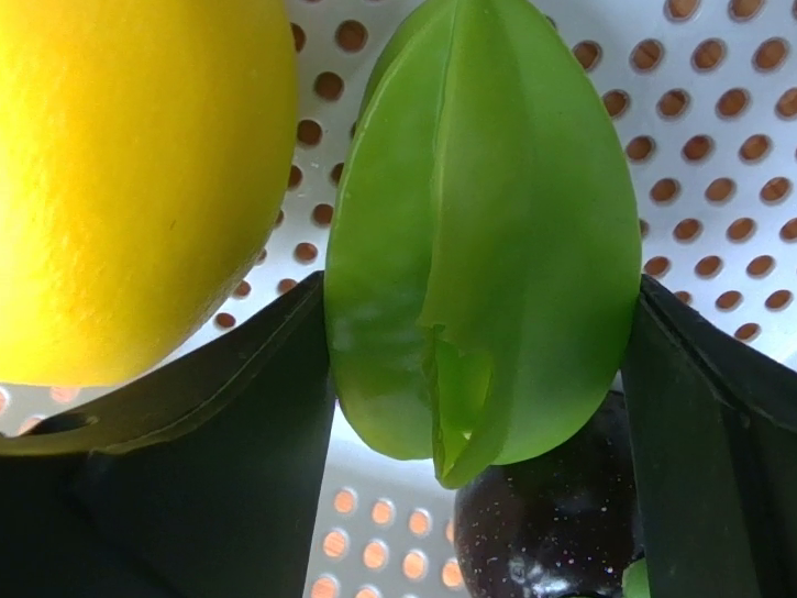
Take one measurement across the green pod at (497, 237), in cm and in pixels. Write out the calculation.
Physical size: about 5.3 cm
Endpoints: (337, 205), (639, 266)
Apparent size = sqrt((639 - 337)^2 + (266 - 205)^2) = 308 px
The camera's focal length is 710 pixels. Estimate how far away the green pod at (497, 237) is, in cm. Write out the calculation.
Distance from the camera = focal length * physical size / apparent size = 710 * 5.3 / 308 = 12.2 cm
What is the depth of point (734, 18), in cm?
13.7
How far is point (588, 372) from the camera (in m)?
0.128
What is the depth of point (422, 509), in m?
0.202
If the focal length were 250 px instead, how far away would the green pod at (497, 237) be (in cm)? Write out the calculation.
Distance from the camera = focal length * physical size / apparent size = 250 * 5.3 / 308 = 4.3 cm
